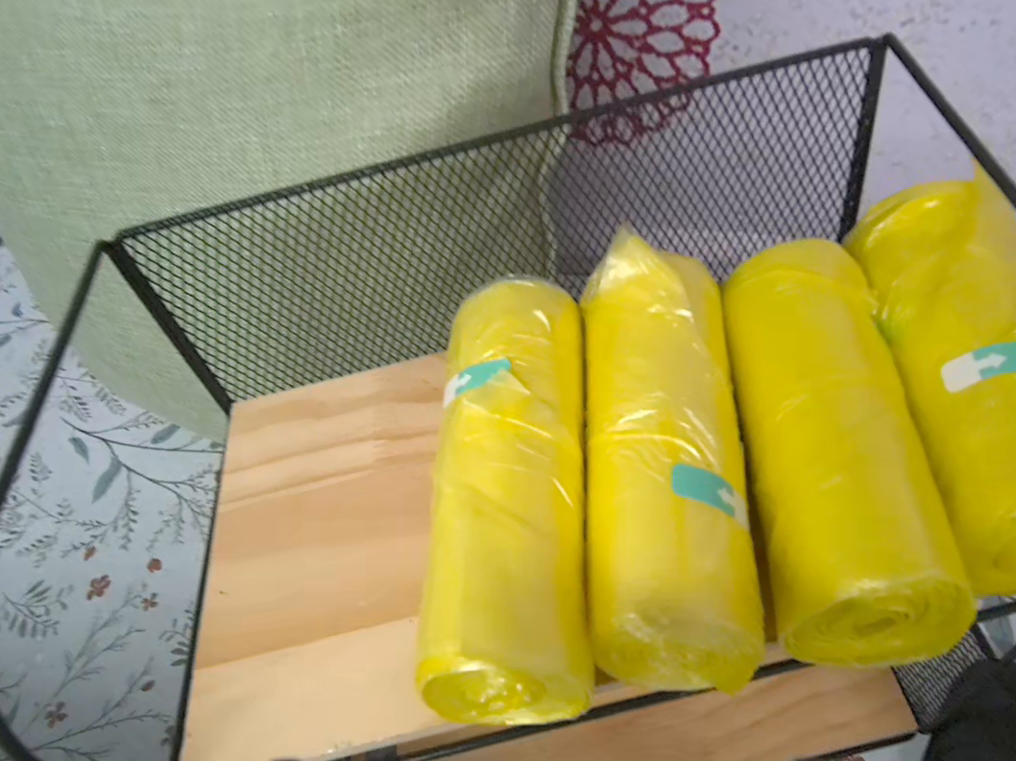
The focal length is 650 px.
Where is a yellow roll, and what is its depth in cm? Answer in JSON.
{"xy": [502, 631], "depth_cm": 16.5}
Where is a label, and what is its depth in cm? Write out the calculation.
Position in the image: (483, 371)
Opposite edges: (444, 394), (506, 358)
Span in pixels = sqrt((506 - 444)^2 + (394 - 358)^2) = 72 px
True span: about 2.4 cm
Distance = focal length * true span / span in pixels = 650 * 2.4 / 72 = 21.7 cm
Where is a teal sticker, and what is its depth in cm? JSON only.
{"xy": [995, 360], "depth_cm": 18.4}
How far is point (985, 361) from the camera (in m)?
0.18
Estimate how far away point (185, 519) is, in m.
0.48
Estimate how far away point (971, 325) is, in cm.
19.3
